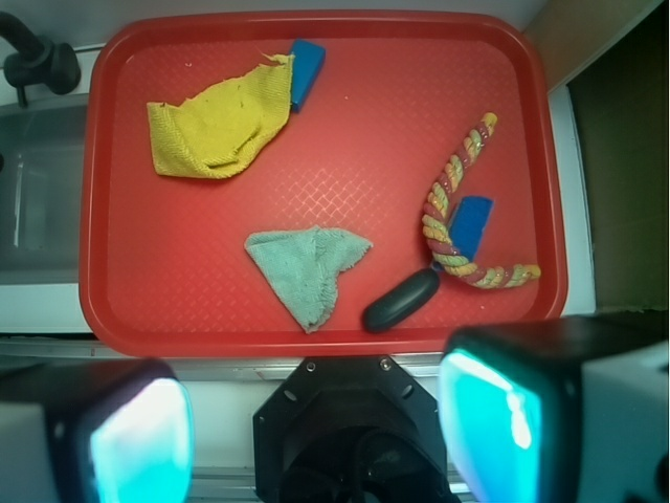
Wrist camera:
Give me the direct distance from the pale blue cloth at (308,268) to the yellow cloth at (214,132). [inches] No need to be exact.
A straight line from the pale blue cloth at (308,268) to the yellow cloth at (214,132) would be 6 in long.
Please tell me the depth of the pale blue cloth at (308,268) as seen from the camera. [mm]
The pale blue cloth at (308,268) has a depth from the camera of 275 mm.
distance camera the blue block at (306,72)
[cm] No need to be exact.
The camera sees the blue block at (306,72) at a depth of 29 cm.
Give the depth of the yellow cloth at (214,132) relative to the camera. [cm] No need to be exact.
The yellow cloth at (214,132) is at a depth of 29 cm.
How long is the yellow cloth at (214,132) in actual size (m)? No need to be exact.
Tip to tip, the yellow cloth at (214,132) measures about 0.13 m.
